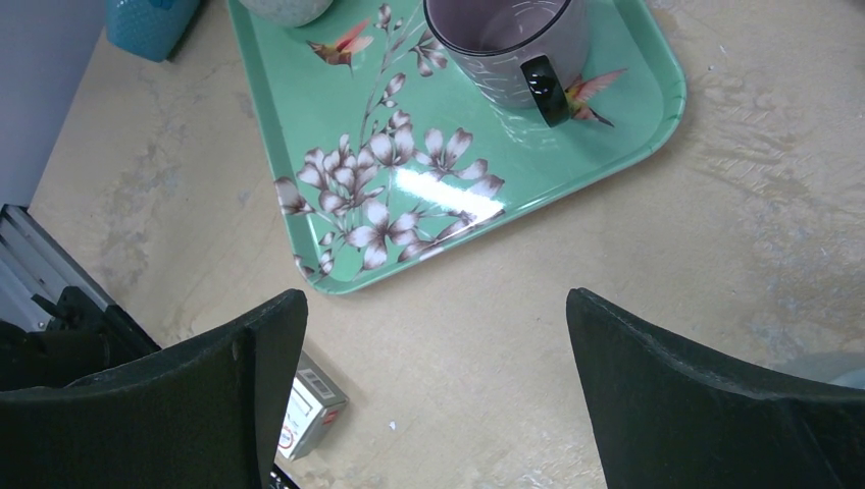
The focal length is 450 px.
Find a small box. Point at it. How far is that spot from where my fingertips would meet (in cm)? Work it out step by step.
Where the fingertips would meet: pixel (435, 297), depth: about 15.0 cm
Small box: pixel (316, 401), depth: about 32.7 cm
Forward = object depth - fingertip depth = 32.7 - 15.0 = 17.7 cm
Right of the fingertips: about -9.0 cm
Down from the fingertips: about 9.6 cm
Distance = sqrt(forward^2 + right^2 + down^2) = sqrt(17.7^2 + (-9.0)^2 + 9.6^2) = 22.1 cm
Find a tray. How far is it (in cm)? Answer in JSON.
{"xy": [460, 162], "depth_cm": 33.1}
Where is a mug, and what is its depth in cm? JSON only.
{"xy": [475, 25], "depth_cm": 30.4}
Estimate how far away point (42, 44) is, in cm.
52.4
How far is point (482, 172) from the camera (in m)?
0.32
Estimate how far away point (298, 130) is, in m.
0.40
